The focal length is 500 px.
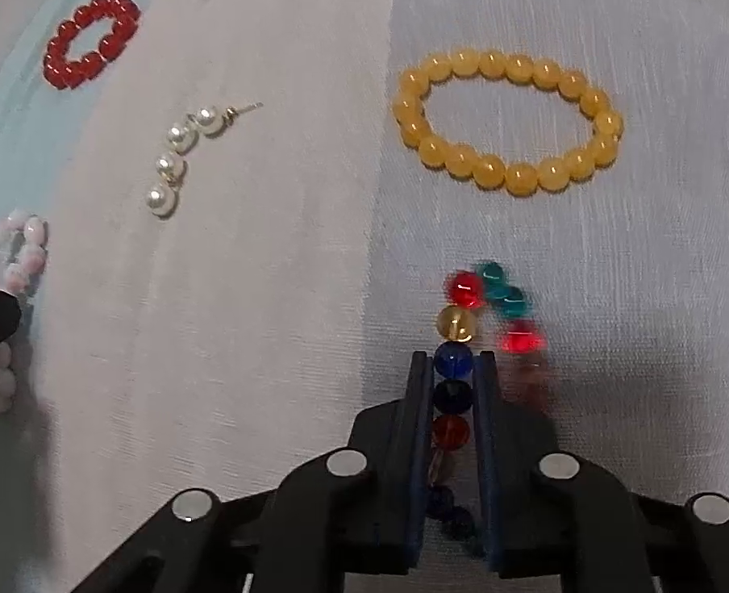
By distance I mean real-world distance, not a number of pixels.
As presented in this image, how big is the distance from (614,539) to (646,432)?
0.249ft

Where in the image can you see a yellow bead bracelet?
(510, 131)

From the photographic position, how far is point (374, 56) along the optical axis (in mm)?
168

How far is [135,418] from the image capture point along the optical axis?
6.17 inches

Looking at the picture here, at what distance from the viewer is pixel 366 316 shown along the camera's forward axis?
14.4 centimetres

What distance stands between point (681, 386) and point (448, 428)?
0.067 m

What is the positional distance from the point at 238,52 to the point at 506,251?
0.140m

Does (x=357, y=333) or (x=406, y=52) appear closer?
(x=357, y=333)

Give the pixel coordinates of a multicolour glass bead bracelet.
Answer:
(466, 286)

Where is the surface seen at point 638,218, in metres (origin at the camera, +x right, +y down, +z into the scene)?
(0.081, -0.022, 0.130)

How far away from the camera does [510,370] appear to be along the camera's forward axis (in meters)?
0.130

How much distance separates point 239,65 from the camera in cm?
18.4

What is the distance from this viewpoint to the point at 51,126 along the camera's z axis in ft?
0.700

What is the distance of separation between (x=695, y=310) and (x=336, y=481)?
11.2 centimetres

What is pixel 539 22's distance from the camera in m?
0.155

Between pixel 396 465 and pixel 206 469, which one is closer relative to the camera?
pixel 396 465

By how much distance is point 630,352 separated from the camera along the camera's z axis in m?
0.123

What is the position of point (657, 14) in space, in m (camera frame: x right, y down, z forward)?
(0.110, -0.109, 0.144)
